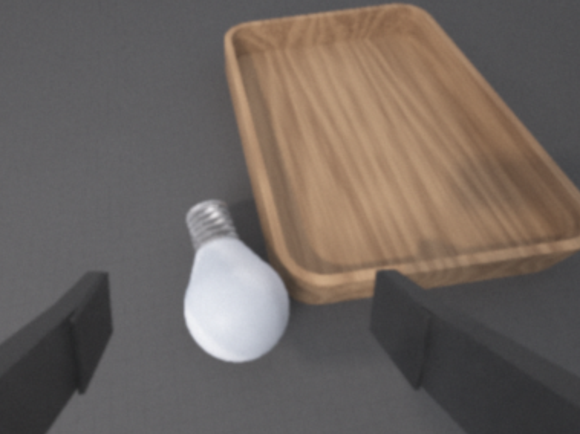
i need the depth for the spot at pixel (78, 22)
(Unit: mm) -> 332
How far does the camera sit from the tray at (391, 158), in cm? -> 27
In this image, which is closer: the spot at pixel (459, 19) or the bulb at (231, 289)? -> bulb at (231, 289)
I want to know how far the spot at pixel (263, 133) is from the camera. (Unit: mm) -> 270
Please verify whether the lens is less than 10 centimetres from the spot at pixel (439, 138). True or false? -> false
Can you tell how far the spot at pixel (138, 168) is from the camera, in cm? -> 24
